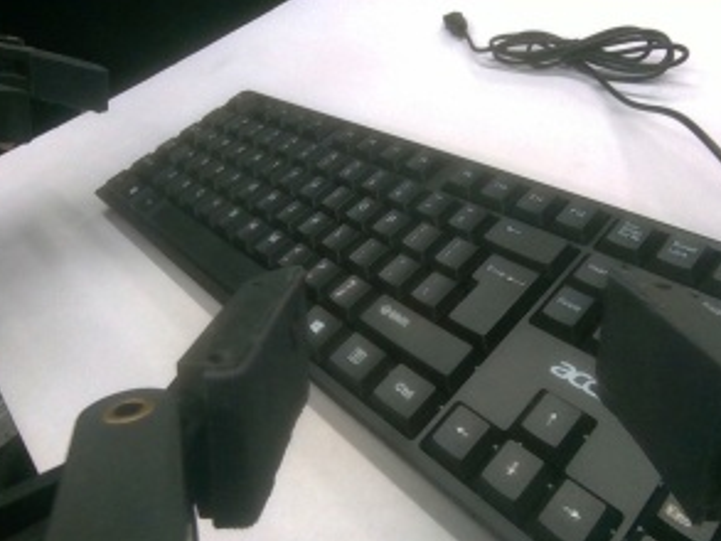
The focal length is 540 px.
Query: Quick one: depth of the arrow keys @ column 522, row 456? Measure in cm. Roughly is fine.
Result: approximately 15 centimeters
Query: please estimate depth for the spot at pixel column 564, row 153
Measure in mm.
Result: approximately 270 millimeters
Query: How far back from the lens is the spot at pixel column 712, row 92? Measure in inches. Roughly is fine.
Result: approximately 11 inches
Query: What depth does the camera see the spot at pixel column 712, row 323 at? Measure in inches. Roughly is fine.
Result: approximately 3 inches
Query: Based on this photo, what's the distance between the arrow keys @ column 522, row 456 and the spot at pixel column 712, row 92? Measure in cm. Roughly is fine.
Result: approximately 24 centimeters
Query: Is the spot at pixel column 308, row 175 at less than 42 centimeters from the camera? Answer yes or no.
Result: yes
